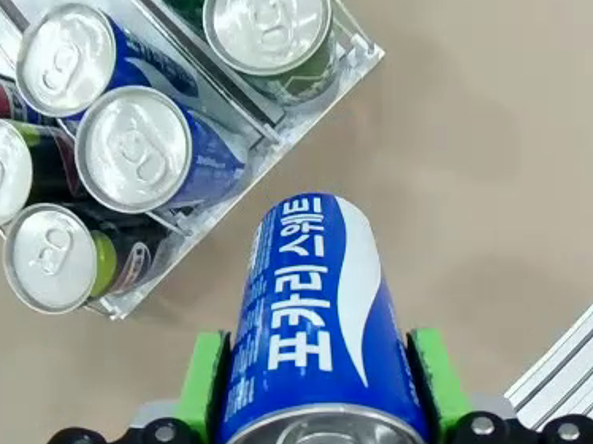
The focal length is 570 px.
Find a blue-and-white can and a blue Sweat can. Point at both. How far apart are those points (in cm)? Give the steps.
Blue-and-white can: at (78, 56), depth ≈ 22.6 cm
Blue Sweat can: at (153, 153), depth ≈ 22.5 cm
Gap in the image plane ≈ 5.5 cm
Depth gap = 22.6 − 22.5 = 0.1 cm
Distance = √(gap in the image plane² + depth gap²) = √(5.5² + 0.1²) = 5.5 cm
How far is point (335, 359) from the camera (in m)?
0.12
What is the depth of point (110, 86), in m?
0.23
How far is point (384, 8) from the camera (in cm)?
36.2
